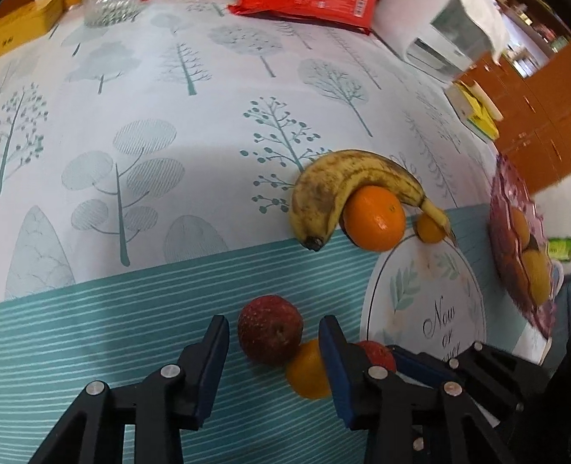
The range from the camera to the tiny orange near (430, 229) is 195 millimetres.
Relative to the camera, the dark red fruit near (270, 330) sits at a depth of 111 millimetres.
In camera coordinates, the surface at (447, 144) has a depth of 327 millimetres.
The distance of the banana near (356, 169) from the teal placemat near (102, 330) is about 177 millimetres.
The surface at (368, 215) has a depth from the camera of 154 millimetres.
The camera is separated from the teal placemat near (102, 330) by 100 millimetres.
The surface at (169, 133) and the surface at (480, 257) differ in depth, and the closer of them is the surface at (169, 133).
